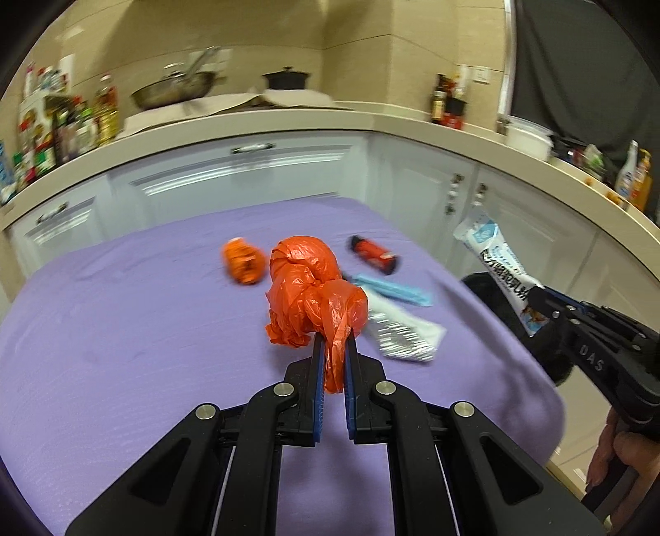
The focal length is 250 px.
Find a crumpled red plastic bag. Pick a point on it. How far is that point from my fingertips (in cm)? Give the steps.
Where the fingertips would meet: pixel (333, 343), depth ~ 13.1 cm
Crumpled red plastic bag: pixel (313, 288), depth ~ 12.8 cm
Ahead = object depth - fingertip depth = 12.8 - 13.1 = -0.3 cm
Right of the fingertips ~ -1.0 cm
Down from the fingertips ~ -2.9 cm
Total distance = sqrt(ahead**2 + right**2 + down**2) = sqrt((-0.3)**2 + (-1.0)**2 + (-2.9)**2) = 3.1 cm
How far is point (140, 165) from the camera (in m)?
0.437
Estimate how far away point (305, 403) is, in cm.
7.2
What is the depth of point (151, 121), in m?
0.474
